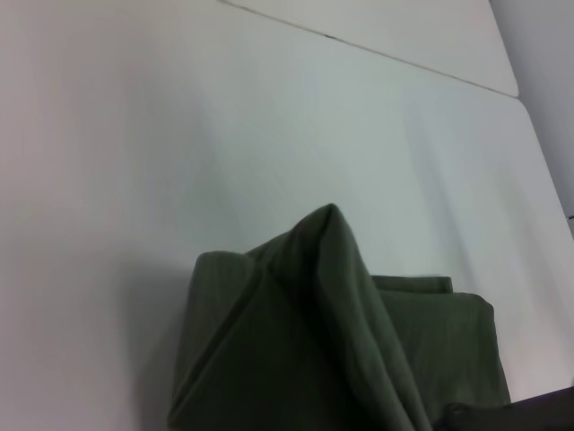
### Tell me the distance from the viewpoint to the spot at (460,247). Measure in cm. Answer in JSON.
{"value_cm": 58.1}

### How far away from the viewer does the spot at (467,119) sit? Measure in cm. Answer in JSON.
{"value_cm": 69.8}

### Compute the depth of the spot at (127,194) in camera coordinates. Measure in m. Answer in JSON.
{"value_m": 0.329}

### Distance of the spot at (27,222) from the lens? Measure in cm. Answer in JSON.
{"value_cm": 28.5}

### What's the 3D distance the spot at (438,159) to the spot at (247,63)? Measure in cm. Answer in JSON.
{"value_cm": 26.9}

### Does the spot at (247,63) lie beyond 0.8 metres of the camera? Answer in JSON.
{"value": false}

